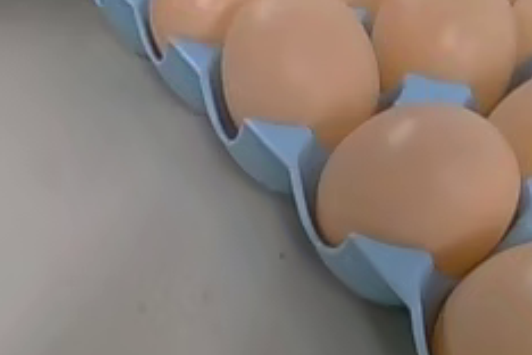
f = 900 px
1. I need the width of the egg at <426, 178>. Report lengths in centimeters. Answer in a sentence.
The true width of the egg at <426, 178> is 4.3 cm.
